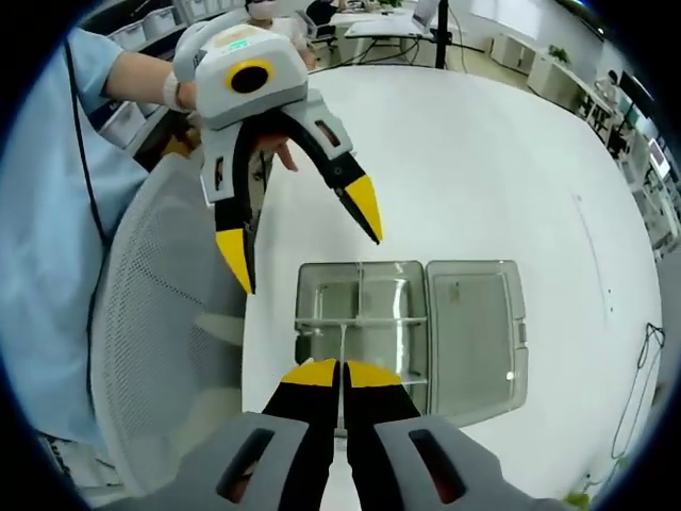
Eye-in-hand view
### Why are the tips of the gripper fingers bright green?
The finger tips are actually yellow, not green.

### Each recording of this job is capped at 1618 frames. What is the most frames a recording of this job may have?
1618 frames

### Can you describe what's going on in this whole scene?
Two grippers with yellow tips are over a white table, where a clear compartment box lies open. Someone in light blue clothing is at the left beside a grey mesh surface, and desks and other people fill the room behind.

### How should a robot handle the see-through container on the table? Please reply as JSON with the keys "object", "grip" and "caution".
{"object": "clear compartment box", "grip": "hold the outer walls gently from opposite sides", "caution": "the lid is open, so avoid pulling on it or straining the hinge"}

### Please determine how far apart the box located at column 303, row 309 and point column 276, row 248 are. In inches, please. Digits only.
4.1

